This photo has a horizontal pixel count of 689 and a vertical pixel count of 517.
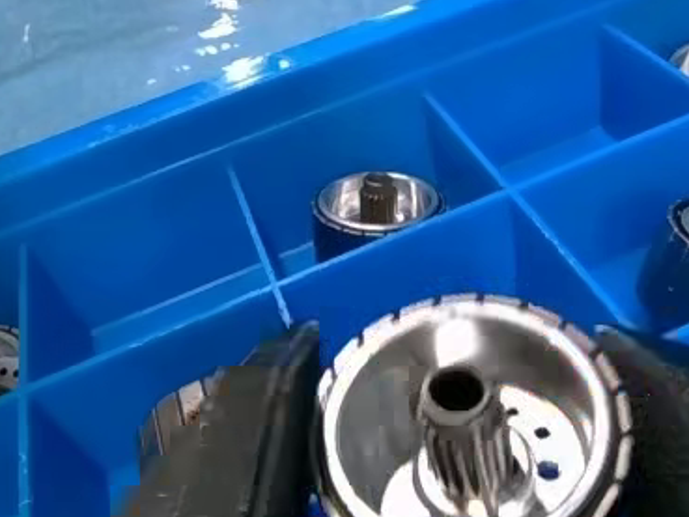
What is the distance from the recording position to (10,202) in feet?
0.564

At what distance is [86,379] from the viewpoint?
0.147m

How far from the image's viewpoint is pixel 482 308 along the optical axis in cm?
9.3

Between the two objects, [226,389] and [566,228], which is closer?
[226,389]

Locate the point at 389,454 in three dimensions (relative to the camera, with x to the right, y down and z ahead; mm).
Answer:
(5, 24, 87)

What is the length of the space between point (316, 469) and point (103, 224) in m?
0.115

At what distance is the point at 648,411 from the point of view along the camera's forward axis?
8.2 cm

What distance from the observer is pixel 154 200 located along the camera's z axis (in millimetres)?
181

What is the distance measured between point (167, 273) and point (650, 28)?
14.6cm

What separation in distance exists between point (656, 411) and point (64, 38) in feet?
1.211

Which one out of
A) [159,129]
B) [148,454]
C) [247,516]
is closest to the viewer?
[247,516]

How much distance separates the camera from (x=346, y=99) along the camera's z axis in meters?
0.183

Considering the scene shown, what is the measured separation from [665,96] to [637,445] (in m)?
0.124

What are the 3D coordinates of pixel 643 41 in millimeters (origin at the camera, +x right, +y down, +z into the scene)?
(82, -60, 200)

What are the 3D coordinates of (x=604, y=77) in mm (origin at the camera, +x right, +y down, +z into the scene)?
(71, -49, 200)

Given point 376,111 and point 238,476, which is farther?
point 376,111

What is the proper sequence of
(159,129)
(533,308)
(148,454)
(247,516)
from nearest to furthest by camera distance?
(247,516), (533,308), (148,454), (159,129)

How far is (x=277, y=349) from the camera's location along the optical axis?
9.3 centimetres

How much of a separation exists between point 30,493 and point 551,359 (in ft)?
0.322

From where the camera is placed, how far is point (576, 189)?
160 mm

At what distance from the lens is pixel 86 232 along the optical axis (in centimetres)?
18.0

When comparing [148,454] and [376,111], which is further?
[376,111]

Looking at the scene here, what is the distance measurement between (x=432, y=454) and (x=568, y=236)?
0.096 m
